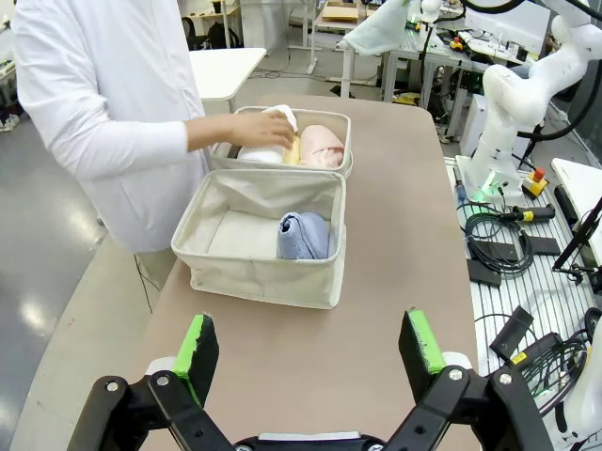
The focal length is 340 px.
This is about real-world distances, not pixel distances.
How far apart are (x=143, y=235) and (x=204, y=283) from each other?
220 millimetres

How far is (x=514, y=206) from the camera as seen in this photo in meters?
0.949

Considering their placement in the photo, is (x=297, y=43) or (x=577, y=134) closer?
(x=577, y=134)

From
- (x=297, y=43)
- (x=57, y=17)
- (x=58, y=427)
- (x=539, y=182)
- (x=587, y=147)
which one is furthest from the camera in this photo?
(x=297, y=43)

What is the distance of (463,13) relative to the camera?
1.948m

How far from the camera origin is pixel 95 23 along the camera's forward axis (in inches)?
16.54

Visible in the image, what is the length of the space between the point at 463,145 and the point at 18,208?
11.746 feet

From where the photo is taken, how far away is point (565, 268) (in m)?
0.764

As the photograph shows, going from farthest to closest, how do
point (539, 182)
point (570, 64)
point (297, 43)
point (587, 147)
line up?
point (297, 43)
point (587, 147)
point (539, 182)
point (570, 64)

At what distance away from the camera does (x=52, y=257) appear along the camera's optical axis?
1.761m

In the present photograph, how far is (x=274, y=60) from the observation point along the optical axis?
376.4 cm

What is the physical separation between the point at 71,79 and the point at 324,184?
1.622 ft

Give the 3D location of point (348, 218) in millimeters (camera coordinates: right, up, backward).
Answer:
(105, 26, -740)

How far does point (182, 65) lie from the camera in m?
0.622

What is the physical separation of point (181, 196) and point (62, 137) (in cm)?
31.7

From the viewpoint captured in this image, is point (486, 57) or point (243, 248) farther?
point (486, 57)

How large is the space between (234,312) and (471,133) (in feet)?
7.494

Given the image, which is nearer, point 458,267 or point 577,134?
point 458,267

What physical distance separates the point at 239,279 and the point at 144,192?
281mm

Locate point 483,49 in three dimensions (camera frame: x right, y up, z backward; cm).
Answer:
(125.8, 124.7, -187.7)

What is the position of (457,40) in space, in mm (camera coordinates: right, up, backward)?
(1132, 1364, -2007)

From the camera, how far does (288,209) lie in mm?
704

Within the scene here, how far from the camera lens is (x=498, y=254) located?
83.1cm
